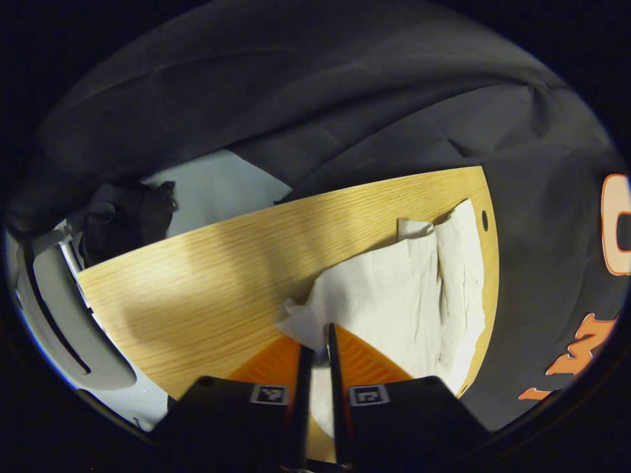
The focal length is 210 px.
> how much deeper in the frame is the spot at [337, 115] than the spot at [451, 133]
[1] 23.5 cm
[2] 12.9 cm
[2] 12.9 cm
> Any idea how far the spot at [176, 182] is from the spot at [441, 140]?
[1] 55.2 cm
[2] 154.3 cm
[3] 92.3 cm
[3] 92.3 cm
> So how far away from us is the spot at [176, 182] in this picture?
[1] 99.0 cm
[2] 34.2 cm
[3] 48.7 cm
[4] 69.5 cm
[4] 69.5 cm
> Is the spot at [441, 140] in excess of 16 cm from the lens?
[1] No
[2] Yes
[2] Yes
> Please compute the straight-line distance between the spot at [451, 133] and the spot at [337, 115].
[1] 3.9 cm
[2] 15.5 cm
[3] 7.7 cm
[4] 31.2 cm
[4] 31.2 cm
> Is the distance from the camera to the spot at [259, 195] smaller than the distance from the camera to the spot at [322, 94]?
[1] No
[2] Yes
[1] No
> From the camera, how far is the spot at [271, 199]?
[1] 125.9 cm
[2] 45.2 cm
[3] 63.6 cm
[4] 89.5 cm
[4] 89.5 cm
